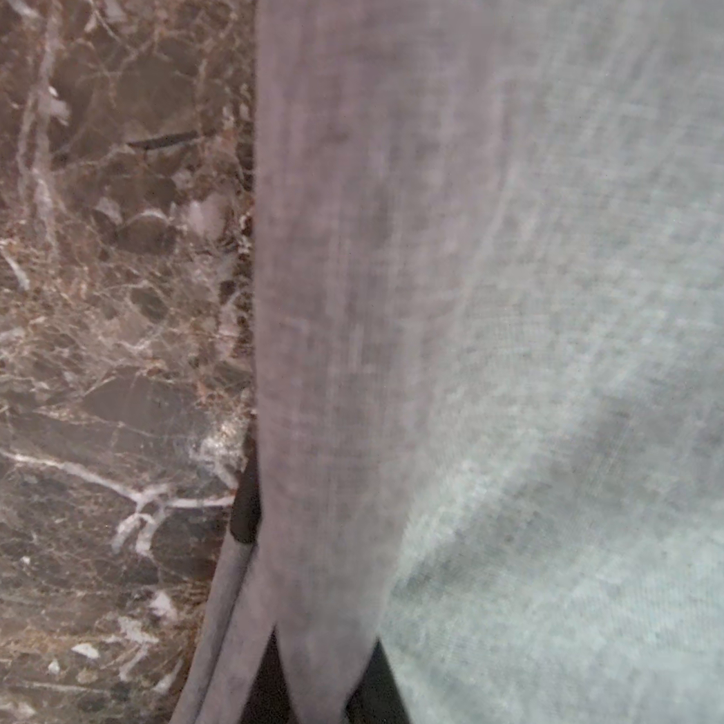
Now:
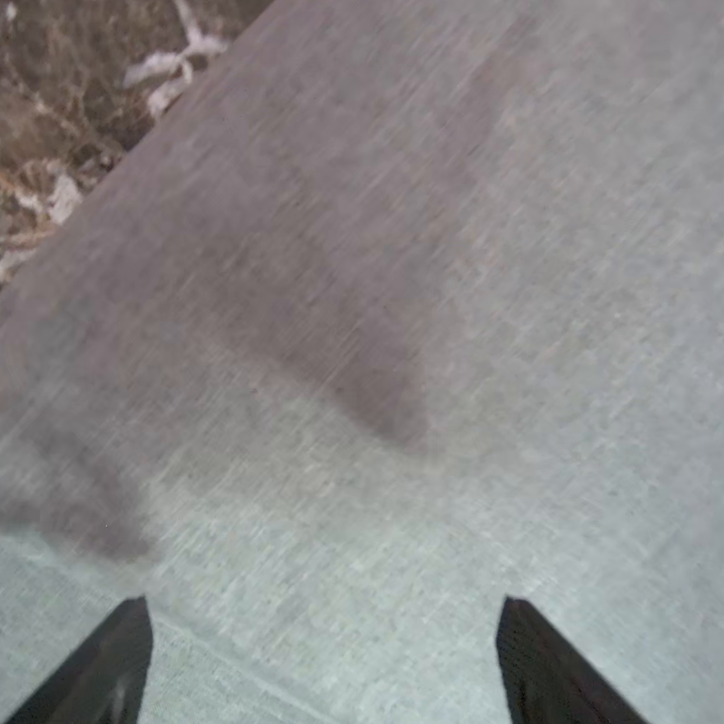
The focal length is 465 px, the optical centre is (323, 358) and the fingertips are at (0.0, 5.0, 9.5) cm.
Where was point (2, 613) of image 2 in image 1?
out of view
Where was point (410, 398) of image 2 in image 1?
out of view
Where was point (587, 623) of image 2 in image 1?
out of view
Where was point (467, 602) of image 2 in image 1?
out of view
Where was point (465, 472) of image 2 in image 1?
out of view
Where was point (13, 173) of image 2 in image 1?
[92, 631]
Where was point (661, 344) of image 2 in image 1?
out of view
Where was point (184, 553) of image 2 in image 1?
out of view
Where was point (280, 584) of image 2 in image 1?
out of view
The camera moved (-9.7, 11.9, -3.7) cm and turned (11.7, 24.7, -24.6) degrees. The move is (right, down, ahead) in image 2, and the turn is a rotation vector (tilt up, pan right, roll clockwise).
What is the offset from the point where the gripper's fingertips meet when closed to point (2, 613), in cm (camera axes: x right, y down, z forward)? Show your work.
Match in image 1: out of view, so can't triangulate
Depth ≈ 14.0 cm
Right of the camera ≈ -9.7 cm
Down from the camera ≈ 7.2 cm
Offset = (right, down, depth) - fingertips = (-9.7, 7.2, 14.0) - (0.0, 5.0, 9.5) = (-9.7, 2.2, 4.5) cm
Would closing now pinch that exact spot? no
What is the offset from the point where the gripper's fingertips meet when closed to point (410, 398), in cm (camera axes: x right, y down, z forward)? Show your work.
Match in image 1: out of view, so can't triangulate
Depth ≈ 11.6 cm
Right of the camera = (x - centre x) * depth / focal length = (410 - 323) * 11.6 / 465 = 2.2 cm
Down from the camera = (y - centre y) * depth / focal length = (398 - 358) * 11.6 / 465 = 1.0 cm
Offset = (right, down, depth) - fingertips = (2.2, 1.0, 11.6) - (0.0, 5.0, 9.5) = (2.2, -4.0, 2.1) cm
Would closing now pinch that exact spot? no
